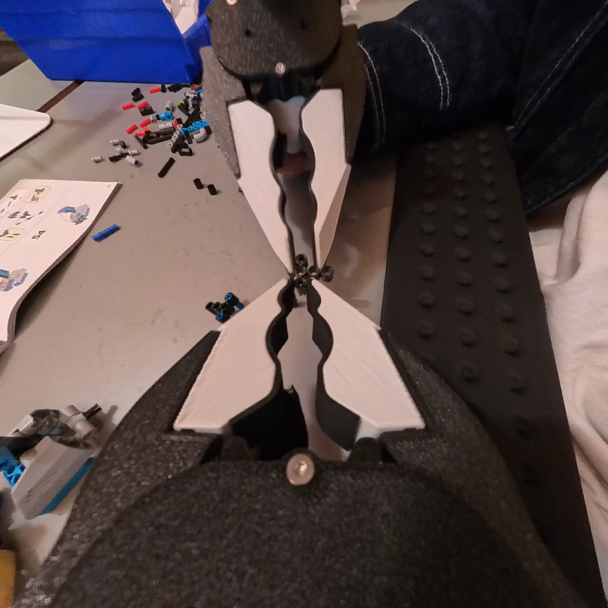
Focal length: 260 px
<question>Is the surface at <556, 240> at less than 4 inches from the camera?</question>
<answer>no</answer>
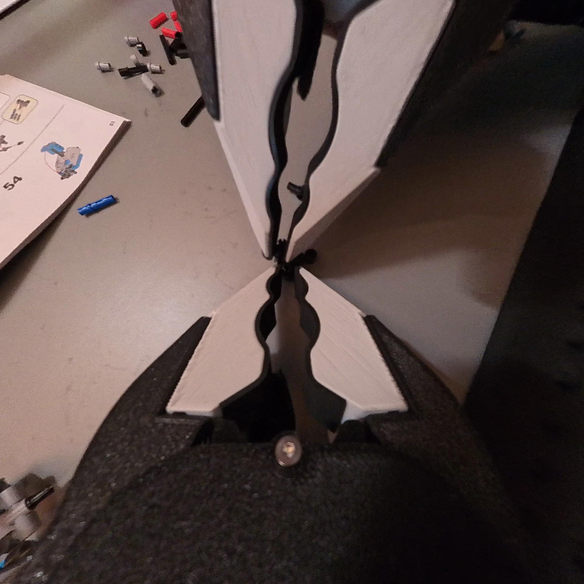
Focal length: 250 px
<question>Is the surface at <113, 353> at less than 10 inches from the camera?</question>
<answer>yes</answer>
